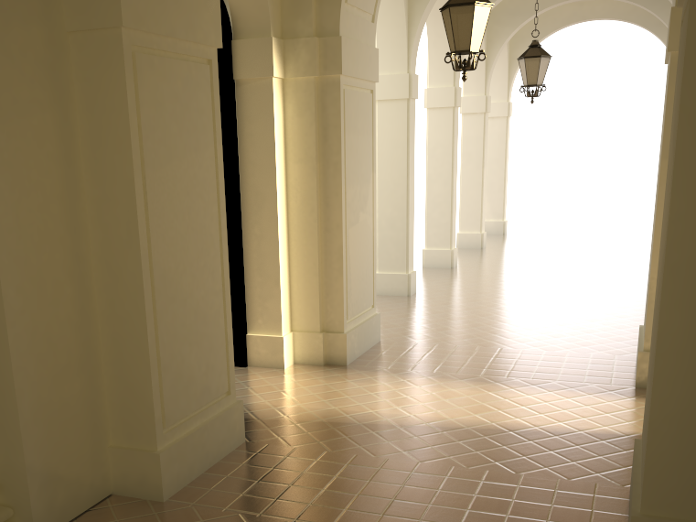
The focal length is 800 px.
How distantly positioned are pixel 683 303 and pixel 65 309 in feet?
13.8

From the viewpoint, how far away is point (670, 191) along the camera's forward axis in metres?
4.86

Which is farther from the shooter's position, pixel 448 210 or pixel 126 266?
pixel 448 210

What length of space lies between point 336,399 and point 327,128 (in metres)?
3.38

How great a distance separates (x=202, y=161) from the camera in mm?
6905

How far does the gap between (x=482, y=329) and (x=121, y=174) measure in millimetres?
7690

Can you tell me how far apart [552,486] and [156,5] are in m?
4.84

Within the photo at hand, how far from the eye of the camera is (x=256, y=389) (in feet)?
30.8

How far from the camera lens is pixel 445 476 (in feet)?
22.0

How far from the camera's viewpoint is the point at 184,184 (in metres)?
6.62

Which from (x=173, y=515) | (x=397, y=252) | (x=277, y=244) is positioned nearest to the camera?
(x=173, y=515)

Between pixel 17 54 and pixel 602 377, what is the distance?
728 centimetres

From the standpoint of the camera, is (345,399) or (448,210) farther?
(448,210)

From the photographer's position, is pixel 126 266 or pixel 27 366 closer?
pixel 27 366

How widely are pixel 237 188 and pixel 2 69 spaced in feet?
16.1

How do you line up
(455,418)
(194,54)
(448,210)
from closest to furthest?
(194,54), (455,418), (448,210)

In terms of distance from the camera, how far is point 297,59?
10043 mm

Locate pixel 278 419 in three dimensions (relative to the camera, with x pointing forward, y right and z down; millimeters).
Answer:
(8265, -727, 1658)

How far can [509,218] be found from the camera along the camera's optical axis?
106ft

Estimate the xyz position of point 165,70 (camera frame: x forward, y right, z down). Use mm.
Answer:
(6368, -1400, -1437)

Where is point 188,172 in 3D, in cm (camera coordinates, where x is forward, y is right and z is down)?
(669, -131, -71)

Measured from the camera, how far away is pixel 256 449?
7410 millimetres

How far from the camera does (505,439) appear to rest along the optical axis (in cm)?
762
